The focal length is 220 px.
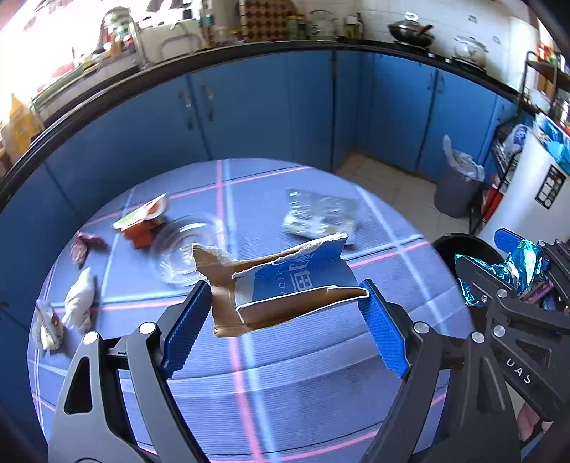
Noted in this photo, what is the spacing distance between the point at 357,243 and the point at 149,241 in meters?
0.235

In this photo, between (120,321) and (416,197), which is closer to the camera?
(120,321)

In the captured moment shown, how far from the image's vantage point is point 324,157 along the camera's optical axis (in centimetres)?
112.7

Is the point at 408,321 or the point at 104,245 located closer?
the point at 408,321

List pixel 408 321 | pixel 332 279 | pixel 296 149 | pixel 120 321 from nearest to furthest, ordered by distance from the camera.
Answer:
1. pixel 408 321
2. pixel 332 279
3. pixel 120 321
4. pixel 296 149

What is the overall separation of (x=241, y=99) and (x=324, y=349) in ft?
2.082

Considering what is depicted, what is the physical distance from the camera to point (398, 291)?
172mm

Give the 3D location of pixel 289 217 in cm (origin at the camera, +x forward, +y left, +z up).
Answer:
(23.9, -0.6, 1.3)

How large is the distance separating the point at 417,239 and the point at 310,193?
136mm

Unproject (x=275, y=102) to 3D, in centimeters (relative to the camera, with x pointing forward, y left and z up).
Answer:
(65.7, 3.1, 43.0)

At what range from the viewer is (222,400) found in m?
0.124

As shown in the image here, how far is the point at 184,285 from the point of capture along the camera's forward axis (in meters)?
0.193

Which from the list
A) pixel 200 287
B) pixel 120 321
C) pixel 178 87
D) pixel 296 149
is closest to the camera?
pixel 200 287

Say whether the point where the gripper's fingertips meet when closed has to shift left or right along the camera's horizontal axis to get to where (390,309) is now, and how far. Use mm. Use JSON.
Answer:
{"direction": "right", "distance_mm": 46}

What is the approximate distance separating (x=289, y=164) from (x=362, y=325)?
0.774ft

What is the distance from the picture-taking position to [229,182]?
292mm

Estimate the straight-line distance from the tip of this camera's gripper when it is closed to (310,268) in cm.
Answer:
2.0

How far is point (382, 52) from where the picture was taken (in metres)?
0.843

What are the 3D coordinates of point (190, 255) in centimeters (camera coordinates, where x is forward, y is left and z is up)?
(21.6, 9.9, -2.7)

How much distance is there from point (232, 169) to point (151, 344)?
0.283 m

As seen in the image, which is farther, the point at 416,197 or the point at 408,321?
the point at 416,197

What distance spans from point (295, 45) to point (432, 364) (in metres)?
0.885

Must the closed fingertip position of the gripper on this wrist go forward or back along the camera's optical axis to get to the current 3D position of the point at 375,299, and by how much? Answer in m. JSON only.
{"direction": "back", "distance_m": 0.038}

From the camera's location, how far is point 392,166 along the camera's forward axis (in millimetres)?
1339

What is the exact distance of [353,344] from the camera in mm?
148

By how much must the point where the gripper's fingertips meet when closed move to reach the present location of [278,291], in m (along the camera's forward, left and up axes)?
(-0.012, 0.003, 0.001)

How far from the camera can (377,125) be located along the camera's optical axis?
1.204 meters
